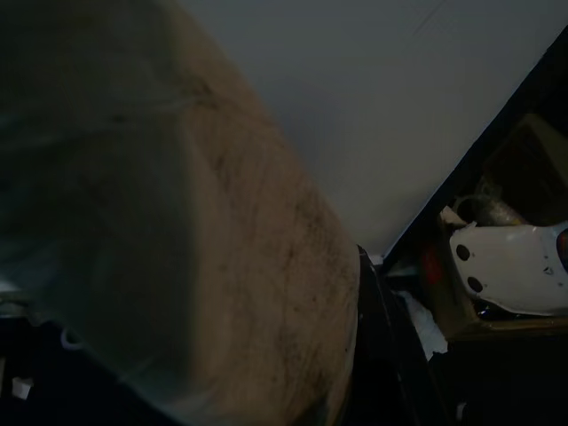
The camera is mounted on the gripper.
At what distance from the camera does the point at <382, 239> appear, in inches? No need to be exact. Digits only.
26
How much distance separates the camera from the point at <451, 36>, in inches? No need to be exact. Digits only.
12
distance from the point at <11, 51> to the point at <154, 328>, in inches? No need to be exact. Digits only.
2
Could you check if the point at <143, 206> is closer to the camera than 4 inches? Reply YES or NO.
YES
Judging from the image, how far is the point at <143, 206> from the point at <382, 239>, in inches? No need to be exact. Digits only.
25
